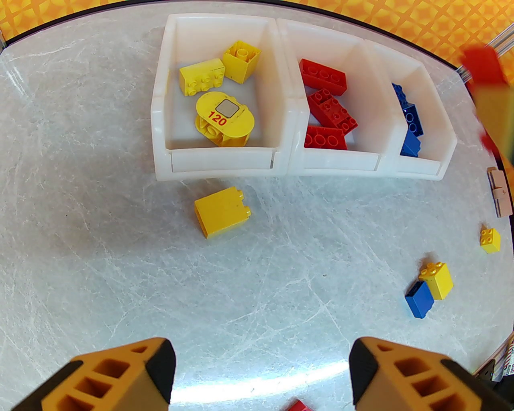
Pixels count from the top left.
Between the grey marbled bench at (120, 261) and the blue block at (420, 298), which is nearer the lens?
(A) the blue block
(B) the grey marbled bench
Answer: B
Now find how far the grey marbled bench is from the tall yellow brick at (221, 211).
(A) 6.6 in
(B) 4.3 in
Answer: B
Looking at the tall yellow brick, how wide is it?
(A) 1.6 in
(B) 3.5 in
Answer: A
